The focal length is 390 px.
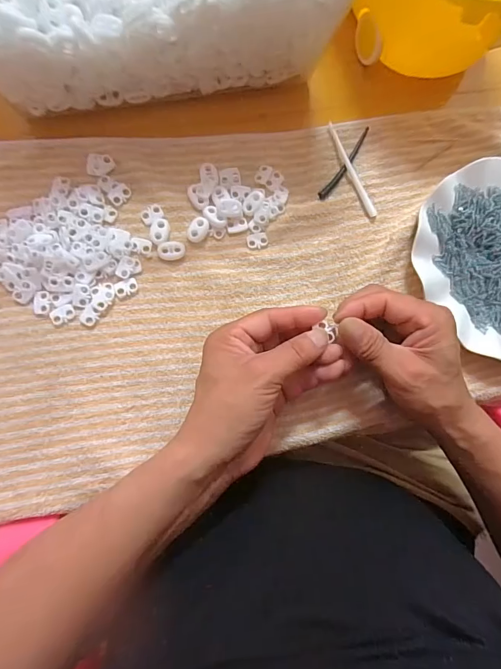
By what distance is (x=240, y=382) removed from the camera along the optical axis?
249 millimetres

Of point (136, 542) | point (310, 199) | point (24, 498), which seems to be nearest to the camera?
point (136, 542)

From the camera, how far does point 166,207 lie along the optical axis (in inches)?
13.43

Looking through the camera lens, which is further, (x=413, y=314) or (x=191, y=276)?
(x=191, y=276)

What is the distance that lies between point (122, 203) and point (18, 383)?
0.165 m

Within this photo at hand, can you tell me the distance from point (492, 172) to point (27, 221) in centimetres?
40.5

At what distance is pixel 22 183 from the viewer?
335 mm

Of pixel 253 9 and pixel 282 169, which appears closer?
pixel 253 9

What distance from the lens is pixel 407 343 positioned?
28.0 centimetres

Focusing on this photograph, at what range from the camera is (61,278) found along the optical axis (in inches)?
12.64

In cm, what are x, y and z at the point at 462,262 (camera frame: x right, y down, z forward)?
(19.8, -6.7, 34.9)

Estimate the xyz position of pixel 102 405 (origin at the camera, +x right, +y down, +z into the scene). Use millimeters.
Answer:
(-115, 56, 318)

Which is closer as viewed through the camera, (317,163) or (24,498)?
(24,498)

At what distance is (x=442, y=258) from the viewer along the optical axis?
34.7cm

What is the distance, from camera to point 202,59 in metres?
0.305

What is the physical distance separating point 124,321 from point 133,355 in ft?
0.094

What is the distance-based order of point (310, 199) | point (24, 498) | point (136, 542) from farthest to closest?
1. point (310, 199)
2. point (24, 498)
3. point (136, 542)

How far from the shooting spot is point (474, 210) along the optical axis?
34.7cm

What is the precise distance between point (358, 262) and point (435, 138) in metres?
0.149

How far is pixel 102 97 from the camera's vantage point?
0.329m

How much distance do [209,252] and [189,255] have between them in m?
0.017

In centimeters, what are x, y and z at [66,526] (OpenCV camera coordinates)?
(-11.6, 12.2, 25.7)

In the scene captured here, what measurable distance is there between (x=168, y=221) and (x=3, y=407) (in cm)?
19.4
